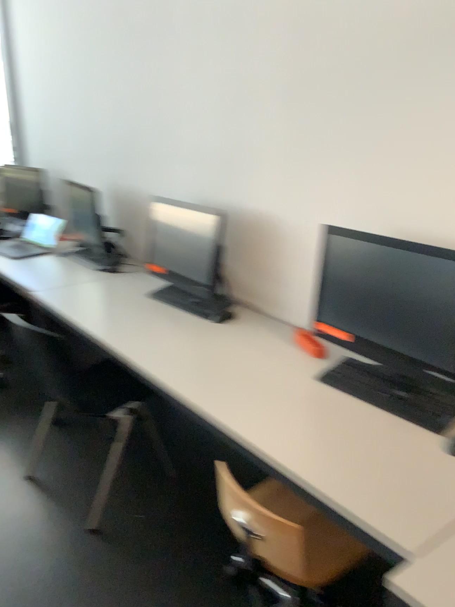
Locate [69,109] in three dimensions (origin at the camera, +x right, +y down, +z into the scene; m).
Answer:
(-1.20, -1.47, 4.24)

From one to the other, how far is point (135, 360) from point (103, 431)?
0.99 meters

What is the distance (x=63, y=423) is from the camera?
3033 millimetres

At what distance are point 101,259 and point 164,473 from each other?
1.50 m

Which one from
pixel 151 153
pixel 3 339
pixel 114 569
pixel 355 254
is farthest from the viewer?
pixel 3 339

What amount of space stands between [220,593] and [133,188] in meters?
2.42

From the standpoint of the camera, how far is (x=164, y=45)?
2950 millimetres

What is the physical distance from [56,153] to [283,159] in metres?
2.93

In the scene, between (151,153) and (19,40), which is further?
(19,40)

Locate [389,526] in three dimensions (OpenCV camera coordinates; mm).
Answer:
(351, 484, 1227)

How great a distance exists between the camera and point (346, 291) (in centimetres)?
200

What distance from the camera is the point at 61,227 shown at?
3.84 m

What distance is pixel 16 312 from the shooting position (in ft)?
14.0

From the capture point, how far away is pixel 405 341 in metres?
1.73

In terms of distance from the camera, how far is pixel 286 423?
1634mm

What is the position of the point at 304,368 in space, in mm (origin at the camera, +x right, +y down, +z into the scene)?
(272, 228, 1987)

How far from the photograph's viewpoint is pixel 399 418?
1.64 metres

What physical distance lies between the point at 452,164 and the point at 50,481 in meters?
2.08

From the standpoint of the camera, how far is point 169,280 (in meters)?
2.93

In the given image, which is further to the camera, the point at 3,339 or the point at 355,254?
the point at 3,339

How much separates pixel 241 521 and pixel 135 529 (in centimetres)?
76

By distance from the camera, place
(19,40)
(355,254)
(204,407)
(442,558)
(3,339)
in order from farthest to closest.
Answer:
(19,40)
(3,339)
(355,254)
(204,407)
(442,558)

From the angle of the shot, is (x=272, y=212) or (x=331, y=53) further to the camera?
(x=272, y=212)
